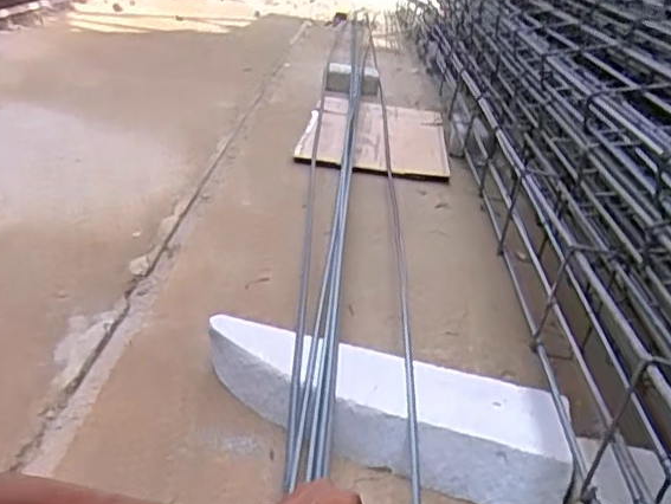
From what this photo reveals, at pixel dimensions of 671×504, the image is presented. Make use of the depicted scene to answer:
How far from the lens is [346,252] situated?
137.0 cm

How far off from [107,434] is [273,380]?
0.22 m

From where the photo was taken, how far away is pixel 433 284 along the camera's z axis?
52.23 inches

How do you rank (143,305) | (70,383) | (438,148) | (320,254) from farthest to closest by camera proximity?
1. (438,148)
2. (320,254)
3. (143,305)
4. (70,383)

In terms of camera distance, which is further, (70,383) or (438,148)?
(438,148)

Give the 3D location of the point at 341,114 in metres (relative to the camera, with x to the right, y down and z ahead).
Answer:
(0.018, -0.436, 2.231)

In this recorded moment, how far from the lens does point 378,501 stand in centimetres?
79.4

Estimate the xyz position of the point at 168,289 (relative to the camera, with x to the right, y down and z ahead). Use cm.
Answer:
(-28.6, 6.4, 119.8)

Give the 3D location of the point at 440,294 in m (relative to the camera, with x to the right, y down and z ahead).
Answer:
(0.193, 0.077, 1.295)

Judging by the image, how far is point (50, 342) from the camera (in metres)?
0.99

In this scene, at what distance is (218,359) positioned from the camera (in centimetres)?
95.7

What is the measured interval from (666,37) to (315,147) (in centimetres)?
84.2

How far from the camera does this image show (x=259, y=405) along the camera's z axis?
35.29 inches

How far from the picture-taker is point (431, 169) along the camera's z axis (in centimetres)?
191.2

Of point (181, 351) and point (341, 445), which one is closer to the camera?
point (341, 445)

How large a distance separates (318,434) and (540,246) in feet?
1.89

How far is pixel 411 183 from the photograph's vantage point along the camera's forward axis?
1.80 m

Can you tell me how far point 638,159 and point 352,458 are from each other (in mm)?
603

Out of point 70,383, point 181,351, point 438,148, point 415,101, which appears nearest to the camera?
point 70,383

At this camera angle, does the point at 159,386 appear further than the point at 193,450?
Yes

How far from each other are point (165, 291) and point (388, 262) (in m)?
0.43

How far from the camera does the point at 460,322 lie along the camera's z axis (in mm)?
1201

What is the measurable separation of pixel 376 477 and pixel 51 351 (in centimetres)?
48.9
